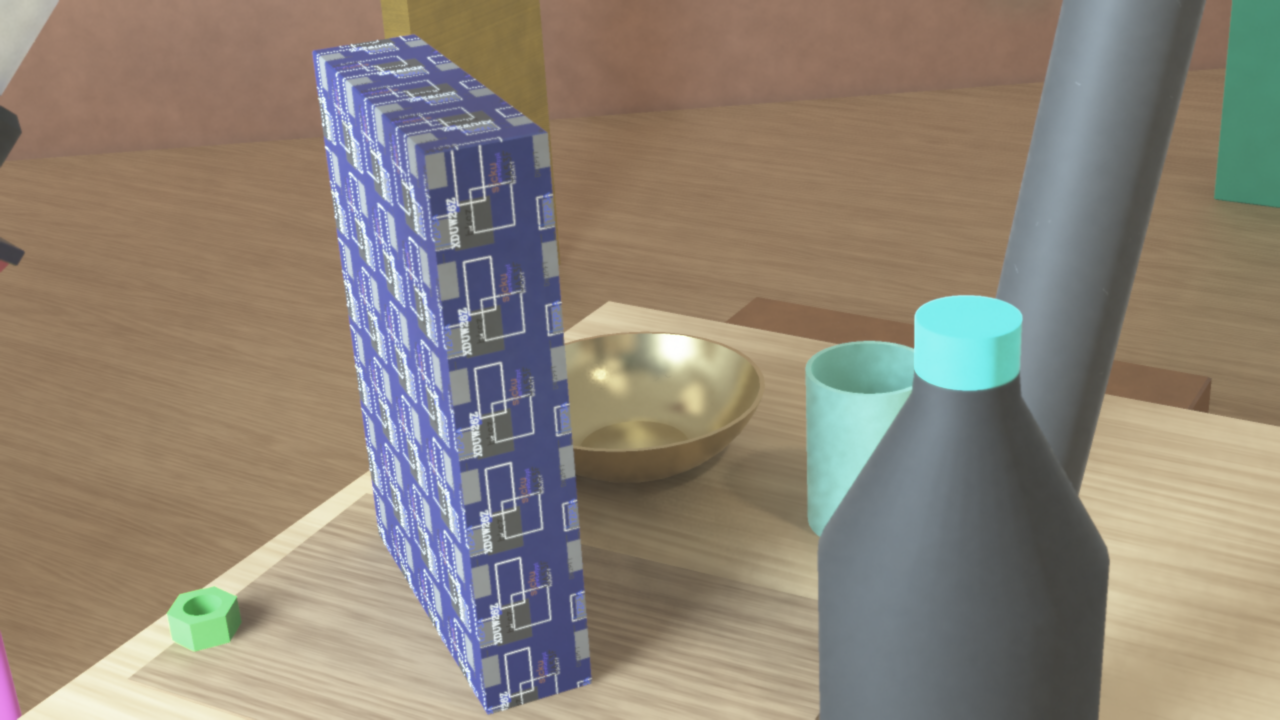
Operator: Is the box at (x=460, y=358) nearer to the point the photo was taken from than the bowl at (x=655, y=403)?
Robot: yes
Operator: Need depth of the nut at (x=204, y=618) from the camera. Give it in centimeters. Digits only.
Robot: 91.2
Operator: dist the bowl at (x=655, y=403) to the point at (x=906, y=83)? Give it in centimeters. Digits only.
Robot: 343.1
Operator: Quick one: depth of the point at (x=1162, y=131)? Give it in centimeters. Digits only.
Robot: 66.5
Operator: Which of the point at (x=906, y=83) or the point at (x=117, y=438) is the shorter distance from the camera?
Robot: point at (x=117, y=438)
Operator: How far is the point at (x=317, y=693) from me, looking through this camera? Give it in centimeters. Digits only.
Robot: 87.6
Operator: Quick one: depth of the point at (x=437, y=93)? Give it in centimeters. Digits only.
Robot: 80.7
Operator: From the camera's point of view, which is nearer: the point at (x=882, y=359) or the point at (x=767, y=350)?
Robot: point at (x=882, y=359)
